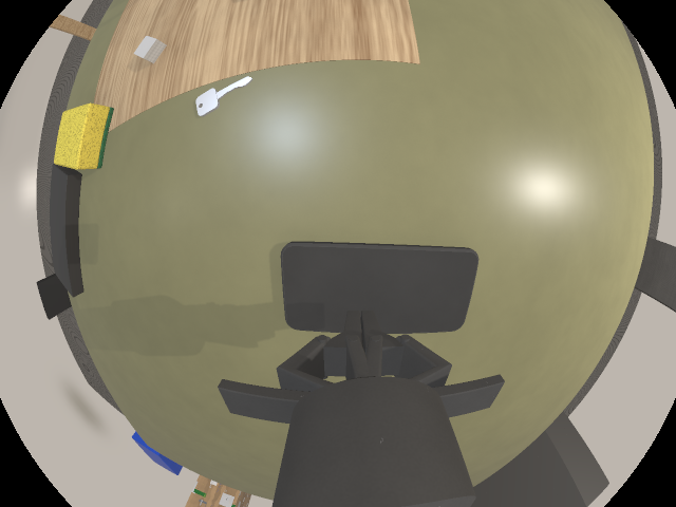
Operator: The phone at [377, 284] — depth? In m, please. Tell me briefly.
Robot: Around 0.156 meters.
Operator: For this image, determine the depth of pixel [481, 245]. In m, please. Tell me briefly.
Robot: I'd estimate 0.153 meters.
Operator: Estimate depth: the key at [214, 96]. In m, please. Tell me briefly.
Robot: The depth is 0.129 meters.
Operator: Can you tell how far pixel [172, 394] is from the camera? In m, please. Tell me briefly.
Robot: 0.232 meters or so.
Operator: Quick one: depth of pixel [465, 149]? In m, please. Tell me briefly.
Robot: Looks like 0.135 meters.
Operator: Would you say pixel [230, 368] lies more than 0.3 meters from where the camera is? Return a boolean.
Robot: false
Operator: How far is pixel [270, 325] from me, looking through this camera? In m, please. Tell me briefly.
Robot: It's about 0.180 meters away.
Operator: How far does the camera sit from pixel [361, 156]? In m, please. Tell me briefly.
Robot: The camera is 0.142 meters from pixel [361, 156].
